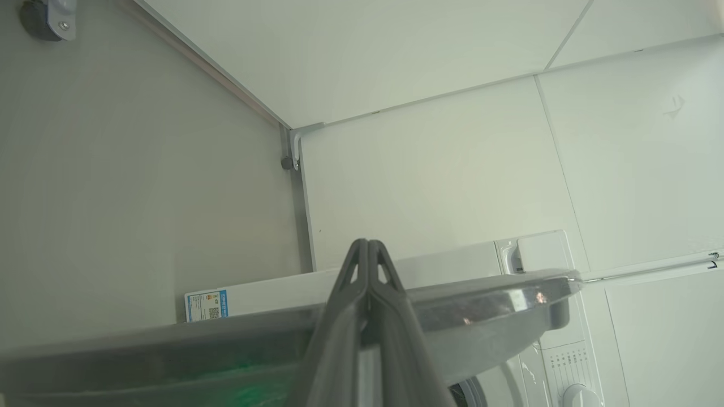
What distance is the spot at pixel 83,320 from the camera at?
39.7cm

distance camera the spot at pixel 81,266
41.3cm

How far does the spot at pixel 108,178 lie from the point of view of this shot?
48.0cm

camera to the spot at pixel 57,183 distance pls
40.6cm

Depth of the spot at pixel 104,138 from the viewer?
48.7cm

Where along the depth axis is the spot at pixel 92,308, counting from the camera?
41.2cm

